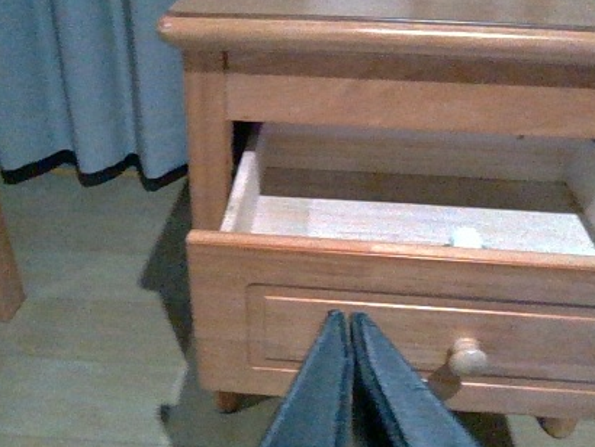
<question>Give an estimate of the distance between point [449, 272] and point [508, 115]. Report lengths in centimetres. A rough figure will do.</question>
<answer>About 19cm apart.</answer>
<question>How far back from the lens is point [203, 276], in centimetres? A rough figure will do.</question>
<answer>Point [203, 276] sits about 38cm away.</answer>
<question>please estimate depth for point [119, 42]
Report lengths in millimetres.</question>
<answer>Somewhere near 1064mm.</answer>
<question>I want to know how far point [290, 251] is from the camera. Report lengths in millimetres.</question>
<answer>About 360mm.</answer>
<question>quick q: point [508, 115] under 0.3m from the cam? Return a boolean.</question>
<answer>false</answer>
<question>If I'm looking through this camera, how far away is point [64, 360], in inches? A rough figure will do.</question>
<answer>Looks like 31in.</answer>
